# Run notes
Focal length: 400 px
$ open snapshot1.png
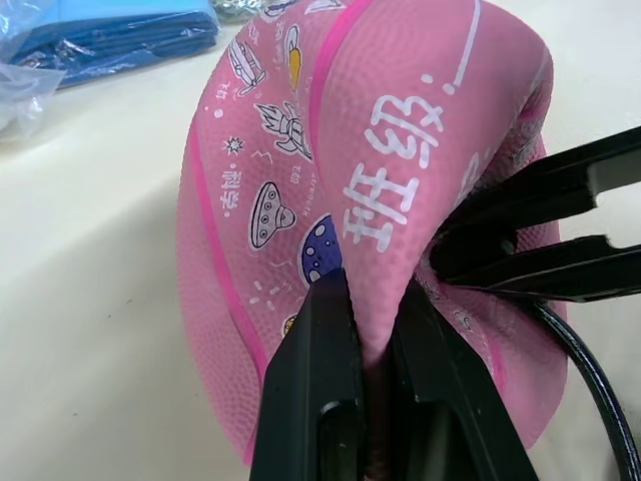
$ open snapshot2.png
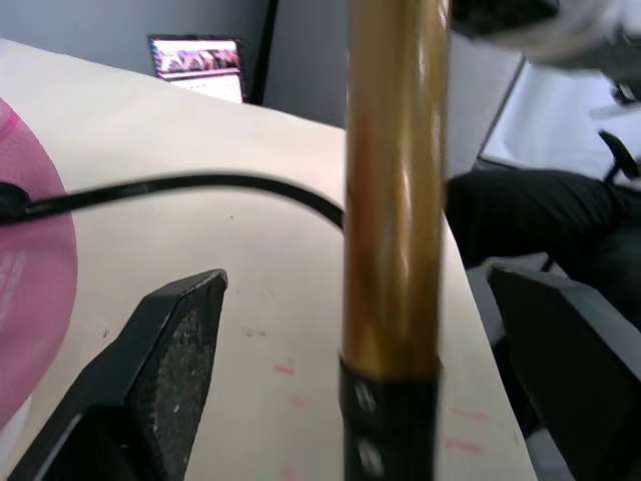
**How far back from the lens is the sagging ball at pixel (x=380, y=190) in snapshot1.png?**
6.4 centimetres

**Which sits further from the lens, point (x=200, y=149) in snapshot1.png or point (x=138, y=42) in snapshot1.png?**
point (x=138, y=42) in snapshot1.png

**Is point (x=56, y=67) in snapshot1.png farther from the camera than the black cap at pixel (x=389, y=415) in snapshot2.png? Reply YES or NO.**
YES

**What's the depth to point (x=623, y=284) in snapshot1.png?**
10.4 centimetres

